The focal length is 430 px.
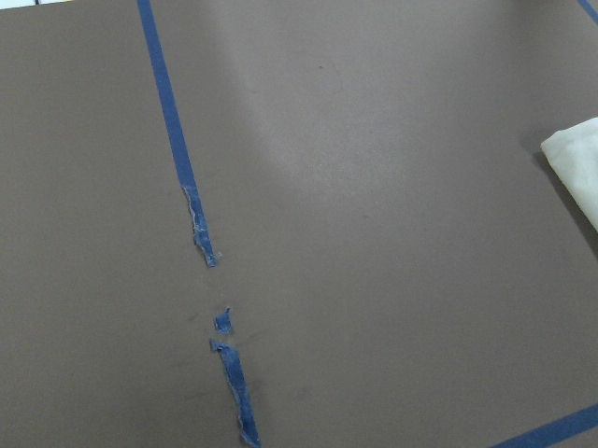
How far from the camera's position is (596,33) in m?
0.40

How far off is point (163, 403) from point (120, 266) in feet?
0.28

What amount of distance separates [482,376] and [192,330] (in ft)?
0.55

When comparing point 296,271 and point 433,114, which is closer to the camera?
point 296,271

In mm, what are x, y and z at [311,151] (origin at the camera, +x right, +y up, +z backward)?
(9, 53, -307)

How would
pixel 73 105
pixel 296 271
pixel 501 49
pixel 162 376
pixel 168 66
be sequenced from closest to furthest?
1. pixel 162 376
2. pixel 296 271
3. pixel 73 105
4. pixel 168 66
5. pixel 501 49

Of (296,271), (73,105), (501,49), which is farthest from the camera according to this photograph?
(501,49)

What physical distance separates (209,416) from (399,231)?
159 mm

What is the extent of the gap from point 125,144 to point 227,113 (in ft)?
0.24

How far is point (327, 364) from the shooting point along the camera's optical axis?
24.3 cm

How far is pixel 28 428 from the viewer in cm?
21.7

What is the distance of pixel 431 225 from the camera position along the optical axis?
0.947 feet

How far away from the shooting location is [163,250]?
26.5 cm

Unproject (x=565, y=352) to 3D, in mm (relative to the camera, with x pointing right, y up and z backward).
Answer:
(158, -75, -257)

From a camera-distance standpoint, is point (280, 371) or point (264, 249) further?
point (264, 249)

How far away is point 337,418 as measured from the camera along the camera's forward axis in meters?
0.23

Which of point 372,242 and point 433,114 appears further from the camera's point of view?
point 433,114

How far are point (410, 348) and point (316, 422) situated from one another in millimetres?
68

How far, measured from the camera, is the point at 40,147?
0.955ft

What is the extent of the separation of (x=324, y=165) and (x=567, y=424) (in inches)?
8.29

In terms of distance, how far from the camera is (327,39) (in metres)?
0.36

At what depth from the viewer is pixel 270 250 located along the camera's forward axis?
271 mm

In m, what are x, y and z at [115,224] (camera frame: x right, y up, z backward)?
(-0.114, 0.001, -0.270)
